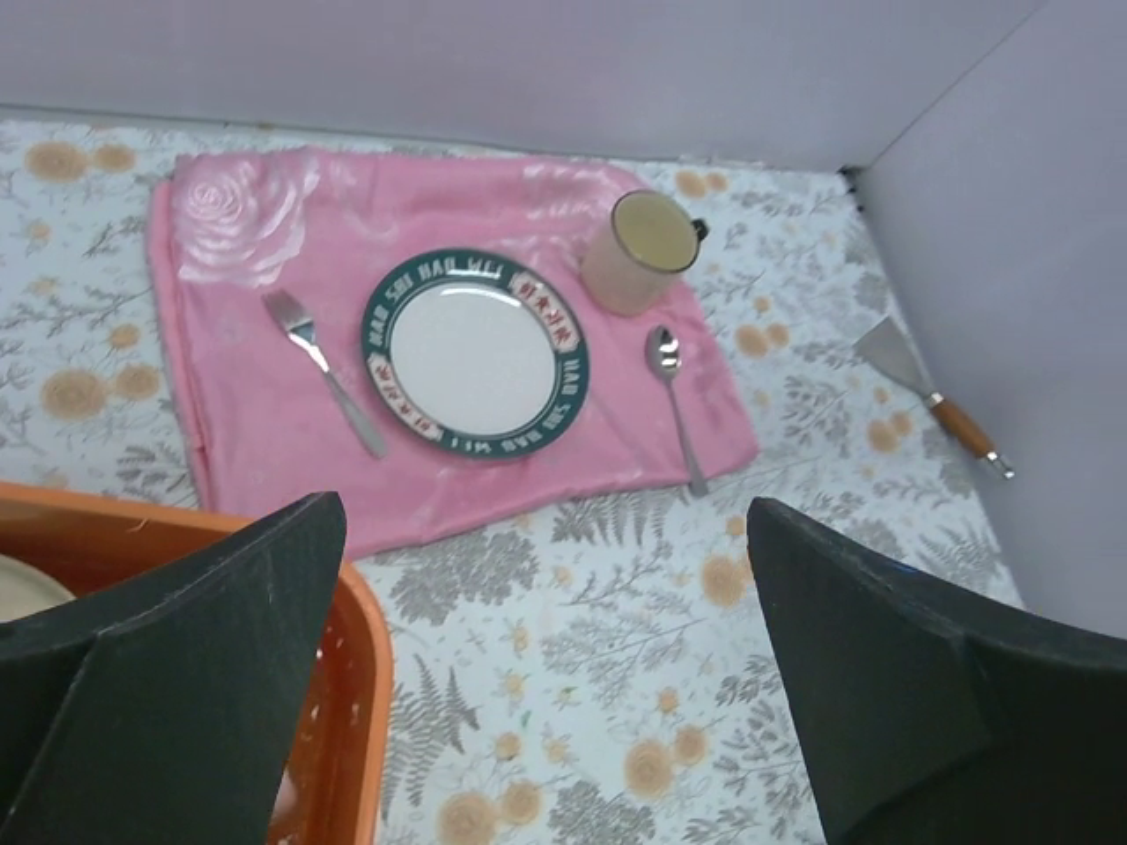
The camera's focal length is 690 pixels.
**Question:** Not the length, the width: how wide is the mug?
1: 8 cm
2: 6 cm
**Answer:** 1

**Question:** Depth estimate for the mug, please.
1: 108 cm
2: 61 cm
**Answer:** 2

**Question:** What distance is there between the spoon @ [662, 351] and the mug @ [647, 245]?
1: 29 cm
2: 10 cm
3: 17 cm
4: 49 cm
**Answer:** 2

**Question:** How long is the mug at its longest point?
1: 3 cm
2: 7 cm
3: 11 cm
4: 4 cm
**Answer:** 3

